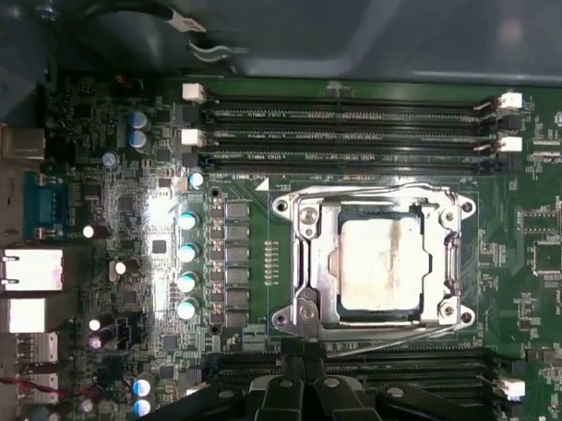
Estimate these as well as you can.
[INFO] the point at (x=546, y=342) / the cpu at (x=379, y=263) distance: 103 millimeters
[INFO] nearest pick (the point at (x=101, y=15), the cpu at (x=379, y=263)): the point at (x=101, y=15)
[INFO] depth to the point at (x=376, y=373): 180 millimeters
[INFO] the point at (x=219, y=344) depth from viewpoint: 178 millimeters
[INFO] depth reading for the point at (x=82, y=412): 173 millimeters
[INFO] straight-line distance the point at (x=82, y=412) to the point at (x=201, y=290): 82 millimeters
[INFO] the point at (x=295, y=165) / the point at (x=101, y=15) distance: 99 millimeters
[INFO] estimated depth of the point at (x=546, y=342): 189 millimeters
